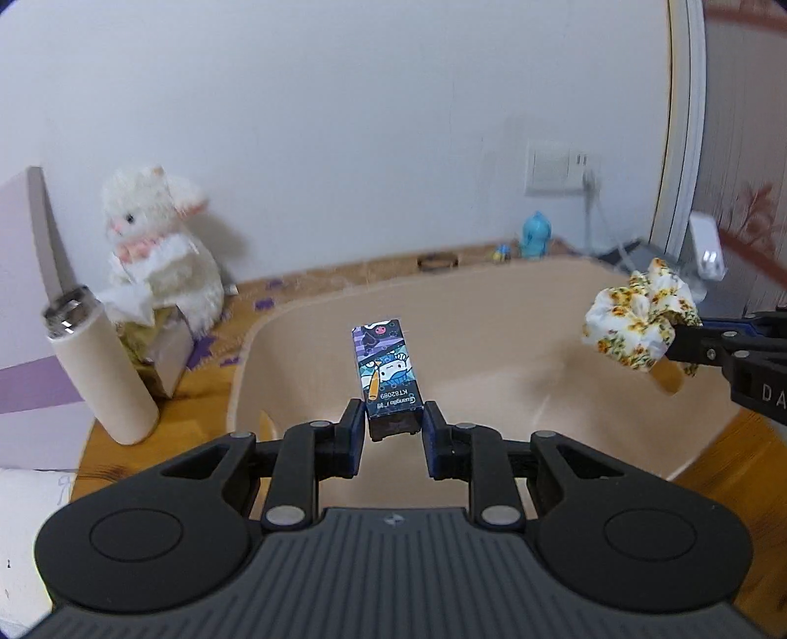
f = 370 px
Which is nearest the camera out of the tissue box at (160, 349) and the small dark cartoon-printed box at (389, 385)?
The small dark cartoon-printed box
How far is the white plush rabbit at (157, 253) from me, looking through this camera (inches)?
Approx. 14.2 inches
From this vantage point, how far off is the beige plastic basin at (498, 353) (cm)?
Approx. 33.3 centimetres
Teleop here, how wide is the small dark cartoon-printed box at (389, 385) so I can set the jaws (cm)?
Approx. 2.1 centimetres
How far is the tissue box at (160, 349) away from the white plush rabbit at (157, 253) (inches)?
Approx. 4.6 inches
